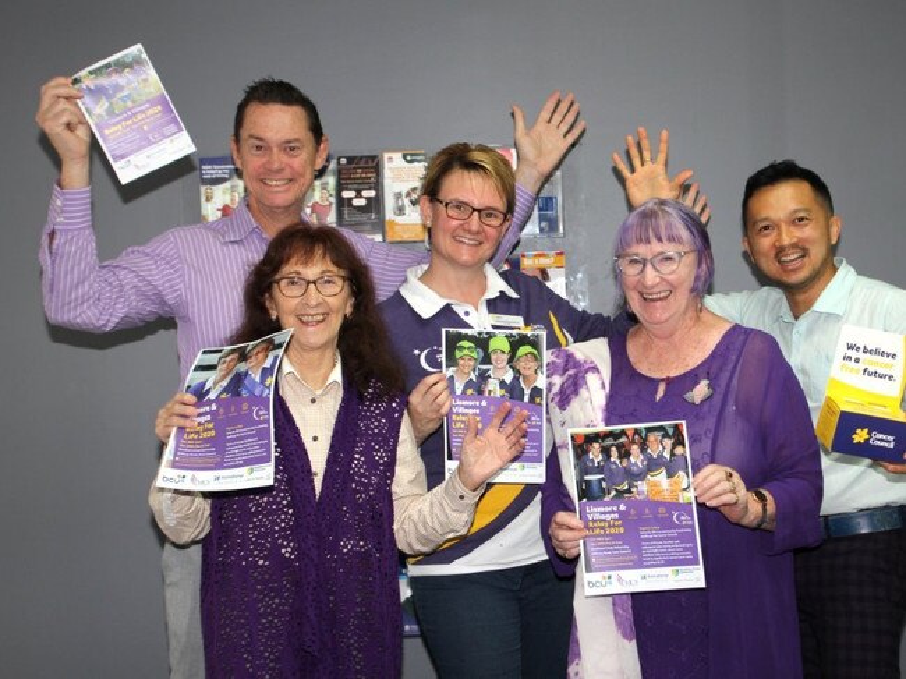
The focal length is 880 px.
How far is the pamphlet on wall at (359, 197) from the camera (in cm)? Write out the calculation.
Opposite edges: (370, 154), (375, 240)
Real size ≈ 37.6 cm
Apparent size = sqrt((375 - 370)^2 + (240 - 154)^2) = 86 px
Depth = focal length * real size / apparent size = 880 * 37.6 / 86 = 384.7 cm
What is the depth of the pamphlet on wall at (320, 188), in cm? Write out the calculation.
Opposite edges: (331, 159), (330, 224)
Real size ≈ 28.8 cm
Apparent size = sqrt((331 - 330)^2 + (224 - 159)^2) = 65 px
Depth = focal length * real size / apparent size = 880 * 28.8 / 65 = 389.9 cm
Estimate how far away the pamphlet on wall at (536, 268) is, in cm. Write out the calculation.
Opposite edges: (505, 264), (567, 296)
Real size ≈ 31.1 cm
Apparent size = sqrt((567 - 505)^2 + (296 - 264)^2) = 70 px
Depth = focal length * real size / apparent size = 880 * 31.1 / 70 = 391.0 cm
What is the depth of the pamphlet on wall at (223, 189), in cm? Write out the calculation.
Opposite edges: (216, 156), (216, 220)
Real size ≈ 28.1 cm
Apparent size = 220 - 156 = 64 px
Depth = focal length * real size / apparent size = 880 * 28.1 / 64 = 386.4 cm
